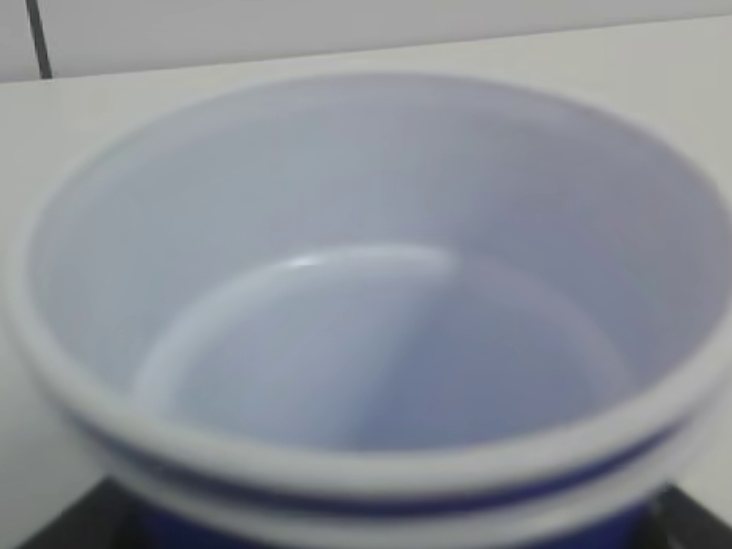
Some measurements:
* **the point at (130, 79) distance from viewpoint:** 30.4 cm
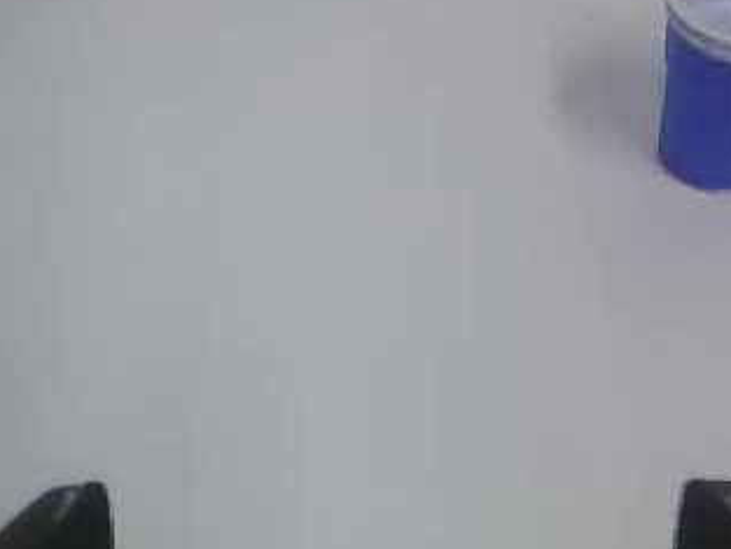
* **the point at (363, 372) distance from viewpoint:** 45.3 cm
